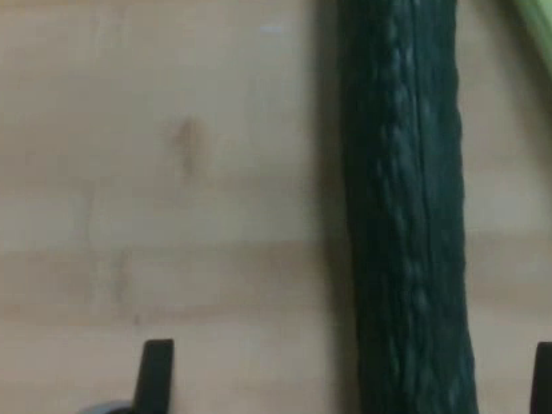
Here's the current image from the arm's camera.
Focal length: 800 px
Kindly provide the distance between point [123, 123] and the cucumber at [406, 207]. Use m. Roughly is fine.
0.11

Say the depth of the cucumber at [406, 207]. Use m. Roughly is fine.
0.25

What is the true 3D distance from point [226, 35] to point [542, 70]? Use m. Roughly is fine.
0.11

Depth of point [268, 144] from the viewer? Use m. Roughly is fine.
0.30

Could you tell me how far apart point [278, 398] and point [176, 102] really are? Use m. Roughly is fine.
0.11

How distant is point [268, 144] from point [322, 16]? Use m. Roughly is fine.
0.05

Can you tell how far point [176, 102] is from the camera? Use m. Roughly is fine.
0.30

